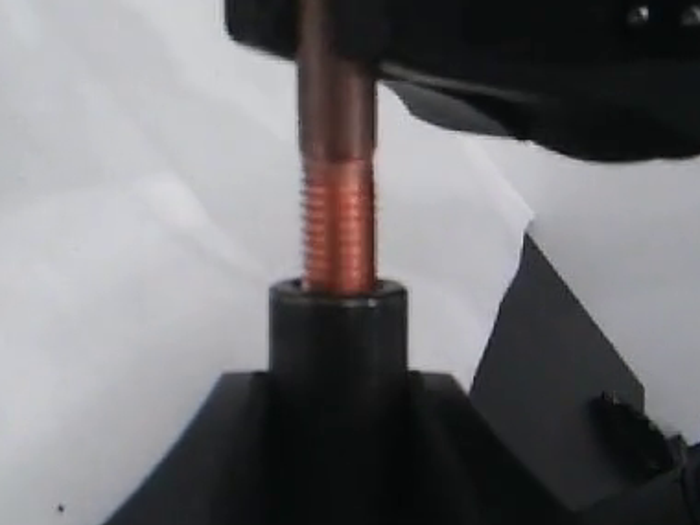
**Would the spot at <120, 245> be more than 70 cm from the camera in this shot? True or false?**
False

**Quick one: depth of the spot at <419, 301> in centimeters? Answer in a sentence.**
The range from the camera to the spot at <419, 301> is 51.3 cm.

**distance from the spot at <190, 452> to the spot at <321, 321> in centimeters? Reply in plain English.**
Straight-line distance, the spot at <190, 452> to the spot at <321, 321>: 2.2 cm.

**What's the camera's distance to the spot at <673, 317> in centimeters? Answer in a sentence.**
The picture puts the spot at <673, 317> at a depth of 69.4 cm.

**Distance from camera: which is greater, the spot at <579, 435> or the spot at <190, 452>? Answer in a sentence.**
Checking the spot at <579, 435> against the spot at <190, 452>, the farther from the camera turns out to be the spot at <579, 435>.

**Compute the norm of the vector from the spot at <673, 317> to the spot at <35, 406>. Report lengths in centimeters. Answer in a sentence.**
The direct distance between the spot at <673, 317> and the spot at <35, 406> works out to 53.1 cm.

**Does the spot at <321, 321> appear closer to the camera than the spot at <35, 406> in this picture? True or false?**
True

**How far from the spot at <120, 245> is the spot at <419, 301> in centimeters? Answer in a sentence.**
The distance from the spot at <419, 301> to the spot at <120, 245> is 20.8 cm.

